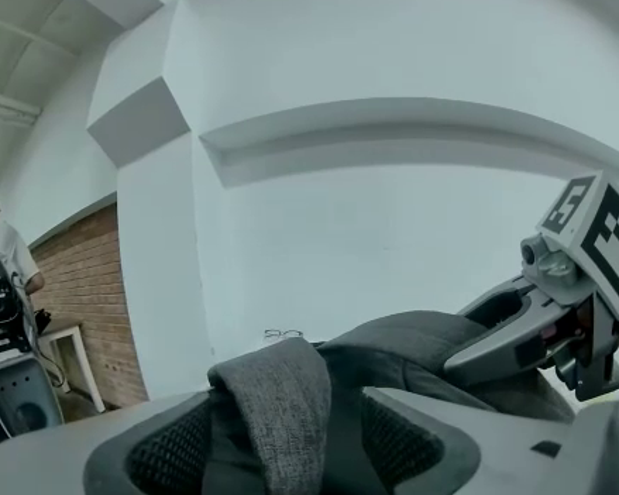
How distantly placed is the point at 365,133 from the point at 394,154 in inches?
4.88

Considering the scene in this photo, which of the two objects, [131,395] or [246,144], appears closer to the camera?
[246,144]

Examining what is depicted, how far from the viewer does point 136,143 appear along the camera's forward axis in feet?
2.133

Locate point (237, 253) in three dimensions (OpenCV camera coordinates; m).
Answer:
(-0.282, 0.017, 0.817)

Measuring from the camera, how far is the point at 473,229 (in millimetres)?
681

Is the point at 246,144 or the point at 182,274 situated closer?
the point at 182,274

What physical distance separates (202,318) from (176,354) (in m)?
0.235

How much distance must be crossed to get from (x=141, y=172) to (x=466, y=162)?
1.193 m

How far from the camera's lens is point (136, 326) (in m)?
0.712

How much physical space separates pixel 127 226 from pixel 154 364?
605mm

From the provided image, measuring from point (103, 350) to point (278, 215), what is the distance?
1.657m

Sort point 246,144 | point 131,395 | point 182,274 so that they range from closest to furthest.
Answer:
point 182,274 < point 246,144 < point 131,395

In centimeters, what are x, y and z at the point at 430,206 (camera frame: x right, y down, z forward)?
(41.7, -15.1, 70.7)

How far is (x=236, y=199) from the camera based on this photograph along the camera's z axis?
82.0 cm

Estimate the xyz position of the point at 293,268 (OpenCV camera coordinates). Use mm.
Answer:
(-56, 77, 780)

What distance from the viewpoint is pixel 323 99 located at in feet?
2.017

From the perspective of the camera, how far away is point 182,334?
2.159 ft

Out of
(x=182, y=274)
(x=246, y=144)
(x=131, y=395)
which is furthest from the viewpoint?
(x=131, y=395)

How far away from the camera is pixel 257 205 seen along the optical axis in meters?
0.806

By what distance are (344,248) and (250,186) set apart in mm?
427

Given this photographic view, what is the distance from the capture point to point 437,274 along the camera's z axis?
2.294 feet

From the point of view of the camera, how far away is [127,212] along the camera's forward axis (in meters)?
0.707
